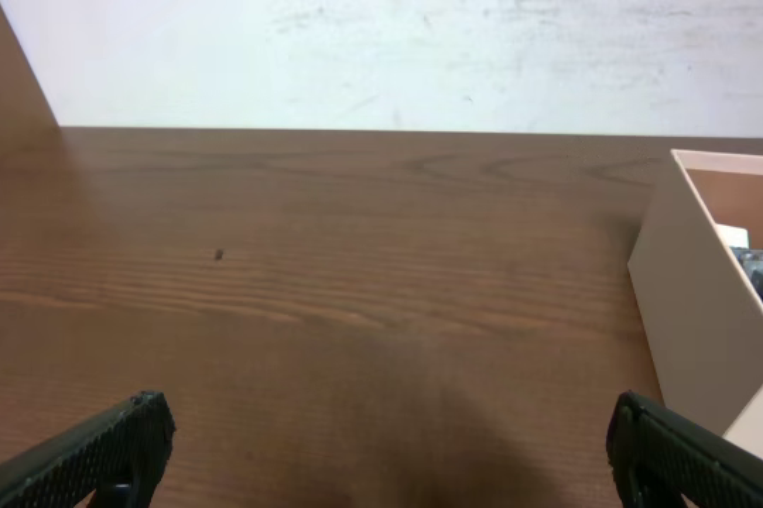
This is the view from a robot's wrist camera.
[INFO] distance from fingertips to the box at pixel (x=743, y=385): 0.18 metres
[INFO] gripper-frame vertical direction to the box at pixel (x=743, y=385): down
